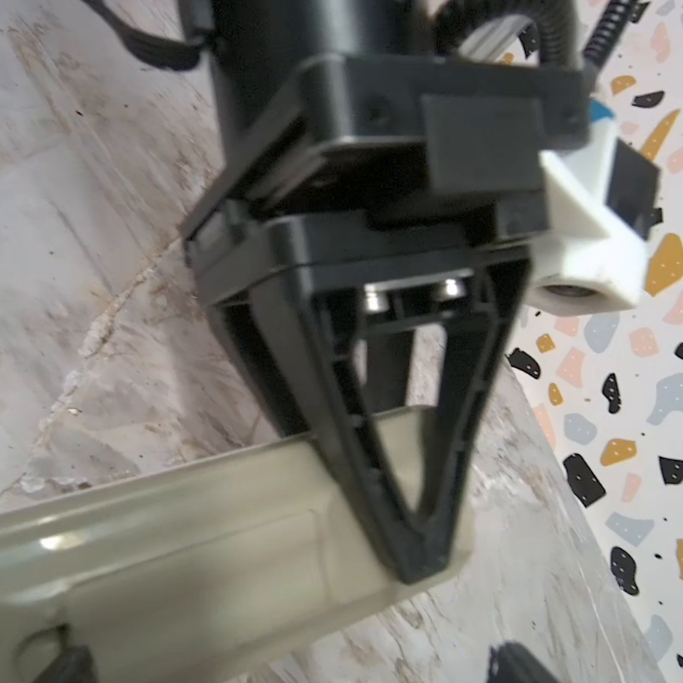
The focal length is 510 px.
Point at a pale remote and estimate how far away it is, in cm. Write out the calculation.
Location: (179, 553)
Endpoints: (179, 467), (234, 678)
Size in the image = sqrt((234 - 179)^2 + (678 - 467)^2) = 218 px
True size ≈ 4.6 cm
Distance from the camera = focal length * true size / size in the image = 510 * 4.6 / 218 = 10.8 cm
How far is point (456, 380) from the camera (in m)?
0.129
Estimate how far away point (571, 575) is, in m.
0.474
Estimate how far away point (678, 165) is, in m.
0.559
